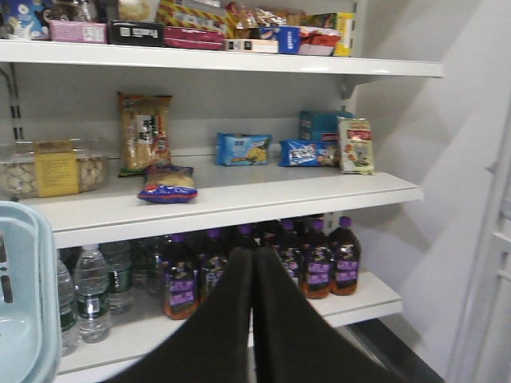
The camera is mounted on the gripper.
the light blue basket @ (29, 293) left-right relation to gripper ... left
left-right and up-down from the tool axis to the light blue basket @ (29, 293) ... 195 millimeters to the left, then 149 millimeters down
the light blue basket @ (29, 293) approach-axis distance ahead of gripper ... 192 millimeters
